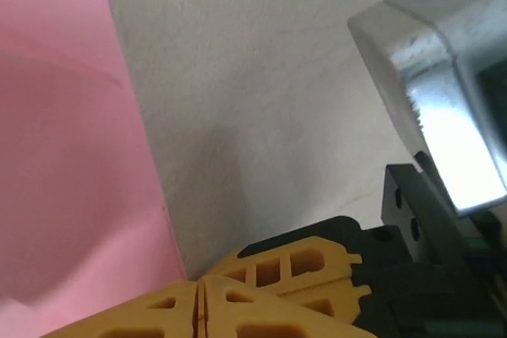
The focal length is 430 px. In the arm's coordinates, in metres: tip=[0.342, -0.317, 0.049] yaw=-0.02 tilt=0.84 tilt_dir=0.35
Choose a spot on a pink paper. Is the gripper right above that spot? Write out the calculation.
Pink paper: pixel (8, 213)
Where the gripper would land: (115, 251)
Gap right in the image ≈ -0.028 m
Gap up in the image ≈ 0.017 m
Image right, in the arm's axes = (cos(yaw), sin(yaw)) = (cos(-0.02), sin(-0.02)) = (1.000, -0.020)
Image up, in the arm's axes = (-sin(yaw), cos(yaw)) = (0.020, 1.000)
Move = gap right × image right + gap up × image up = -0.028 × (1.000, -0.020) + 0.017 × (0.020, 1.000) = (-0.028, 0.018) m
Target = tip + move = (0.342, -0.317) + (-0.028, 0.018) = (0.314, -0.299) m
Length of the move = √((-0.028)² + 0.018²) = 0.033 m
Lined up (within 0.02 m)? 0.033 ≥ 0.02, so no
